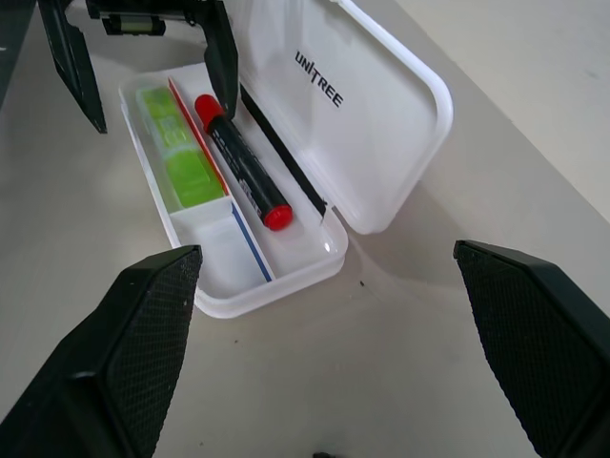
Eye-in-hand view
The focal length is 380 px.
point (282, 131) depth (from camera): 26.5 centimetres
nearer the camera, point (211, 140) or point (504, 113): point (211, 140)
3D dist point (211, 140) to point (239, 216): 8.0 centimetres
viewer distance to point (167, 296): 7.8 centimetres
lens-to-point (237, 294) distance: 20.4 centimetres
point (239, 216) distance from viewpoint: 22.5 centimetres
